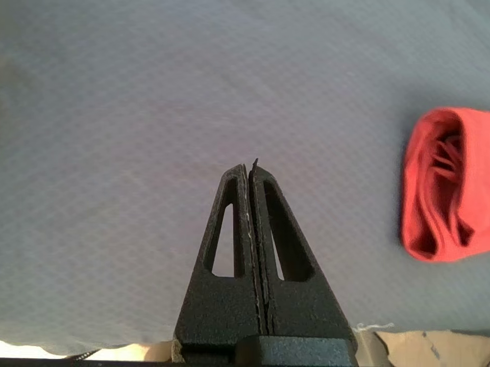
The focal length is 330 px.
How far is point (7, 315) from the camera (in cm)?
21.9
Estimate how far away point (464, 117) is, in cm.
24.8
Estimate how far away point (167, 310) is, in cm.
24.2
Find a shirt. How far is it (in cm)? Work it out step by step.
Pixel: (467, 184)
Edge pixels: (472, 109), (472, 255)
Size in pixels = 255 - 109 = 146 px
Physical size ~ 11.5 cm
Depth = focal length * physical size / size in pixels = 330 * 11.5 / 146 = 26.0 cm
